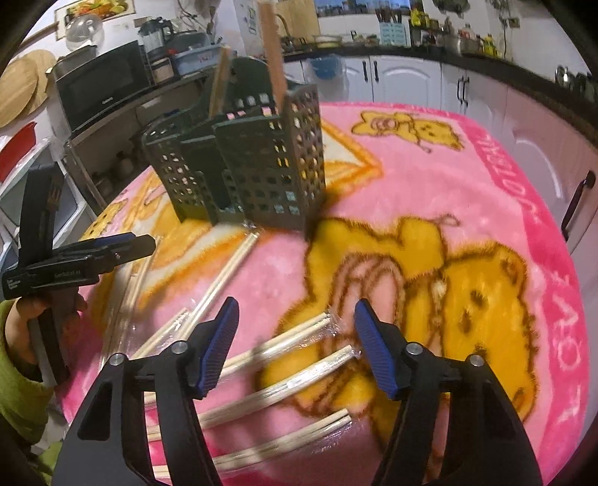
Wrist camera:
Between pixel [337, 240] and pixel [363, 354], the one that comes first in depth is pixel [363, 354].
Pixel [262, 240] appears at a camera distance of 8.3in.
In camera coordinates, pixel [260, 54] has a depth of 55.2in.
